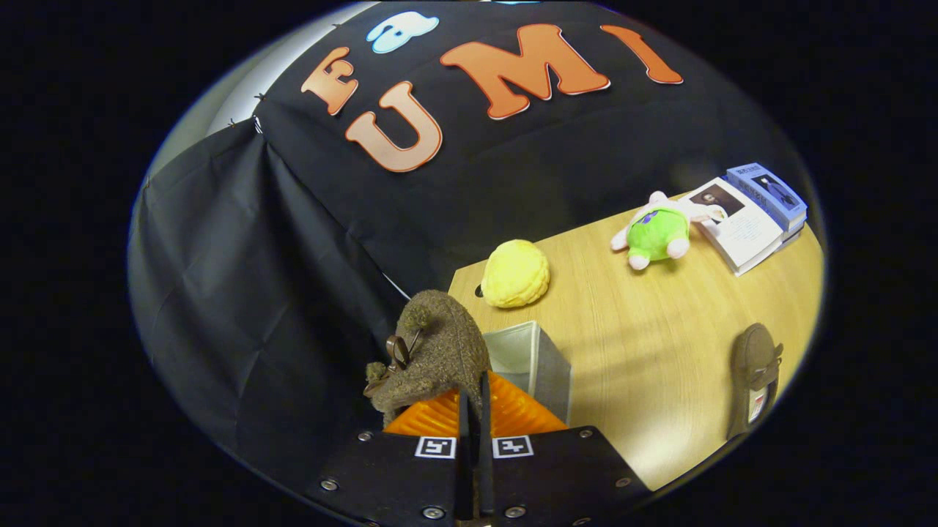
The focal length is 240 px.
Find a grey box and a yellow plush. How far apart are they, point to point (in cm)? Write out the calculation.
Grey box: at (522, 350), depth ≈ 28.6 cm
Yellow plush: at (516, 275), depth ≈ 47.5 cm
Difference across the image ≈ 10.8 cm
Depth difference = 47.5 − 28.6 = 18.9 cm
Total distance = √(difference across the image² + depth difference²) = √(10.8² + 18.9²) = 21.8 cm
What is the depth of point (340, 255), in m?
0.756
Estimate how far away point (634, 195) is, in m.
0.546
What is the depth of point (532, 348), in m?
0.241
